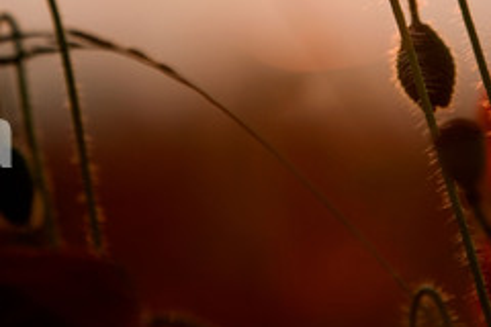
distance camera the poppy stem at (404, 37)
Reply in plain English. The photo places the poppy stem at (404, 37) at a depth of 40.9 cm.
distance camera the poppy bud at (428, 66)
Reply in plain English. The photo places the poppy bud at (428, 66) at a depth of 44.2 cm.
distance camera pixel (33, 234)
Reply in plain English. The photo places pixel (33, 234) at a depth of 43.2 cm.
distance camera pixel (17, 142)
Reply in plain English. The photo places pixel (17, 142) at a depth of 45.6 cm.
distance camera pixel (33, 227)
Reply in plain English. The photo places pixel (33, 227) at a depth of 42.9 cm.
